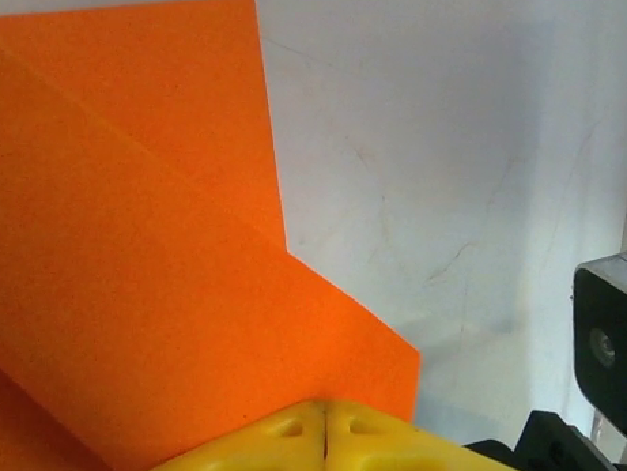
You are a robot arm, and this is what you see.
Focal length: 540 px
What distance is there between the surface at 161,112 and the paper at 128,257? 28 millimetres.
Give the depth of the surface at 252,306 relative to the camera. 79 millimetres.
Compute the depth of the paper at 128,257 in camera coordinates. 67 millimetres.
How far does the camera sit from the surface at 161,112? 84 millimetres.
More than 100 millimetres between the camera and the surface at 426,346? Yep.
